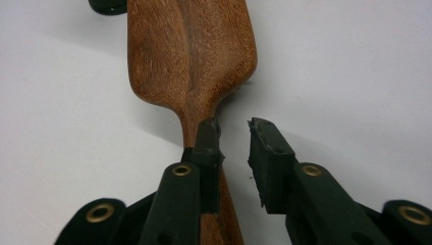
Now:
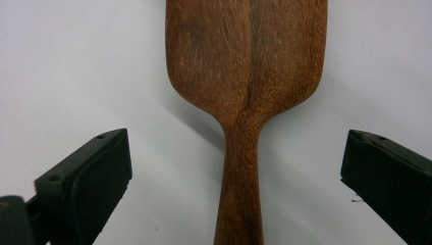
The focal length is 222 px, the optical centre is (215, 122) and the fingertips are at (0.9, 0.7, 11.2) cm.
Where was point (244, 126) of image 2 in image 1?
[193, 105]
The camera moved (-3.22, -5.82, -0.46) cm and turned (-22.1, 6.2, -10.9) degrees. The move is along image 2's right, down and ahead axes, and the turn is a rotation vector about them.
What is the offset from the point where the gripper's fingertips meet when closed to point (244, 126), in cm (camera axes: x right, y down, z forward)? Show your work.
Same point in image 1: (193, 105)
Lens distortion: small
With the camera's turn undone = (193, 105) rotated by (22.1, -6.2, 10.9) degrees = (177, 4)
Parallax in y = 4 - 126 = -122 px
Pixels from centre = 4 - 122 = -118 px
Depth = (focal length × move down - pixels from centre × move ahead) / parallax = (222 × (-5.82) - (-118) × (-0.46)) / (-122) = (-1292.04 - 54.28) / (-122) = -1346.32 / (-122) = 11.0 cm
Right of the camera = (x - centre x) × depth / focal length = (244 - 215) × 11.0 / 222 = 1.4 cm
Down from the camera = (y - centre y) × depth / focal length = (126 - 122) × 11.0 / 222 = 0.2 cm
From the fingertips = (right, down, depth) - fingertips = (1.4, 0.2, 11.0) - (0.9, 0.7, 11.2) = (0.5, -0.5, -0.2) cm
If I closed now, would that point be between the fingertips? yes
